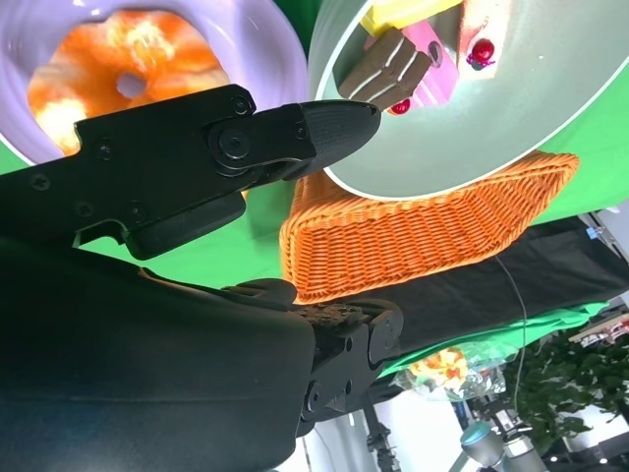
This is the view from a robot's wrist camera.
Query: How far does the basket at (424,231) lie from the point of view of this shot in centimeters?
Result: 48.7 cm.
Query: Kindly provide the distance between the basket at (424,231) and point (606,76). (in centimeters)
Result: 26.8 cm.
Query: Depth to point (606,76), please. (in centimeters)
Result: 24.3 cm.
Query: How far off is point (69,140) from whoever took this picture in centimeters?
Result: 19.7 cm.
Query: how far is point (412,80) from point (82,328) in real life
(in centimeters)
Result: 22.8 cm.
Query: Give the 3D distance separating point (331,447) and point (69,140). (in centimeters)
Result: 173.5 cm.
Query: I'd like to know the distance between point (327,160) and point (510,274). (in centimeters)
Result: 106.4 cm.
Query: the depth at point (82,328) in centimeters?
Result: 4.8 cm.
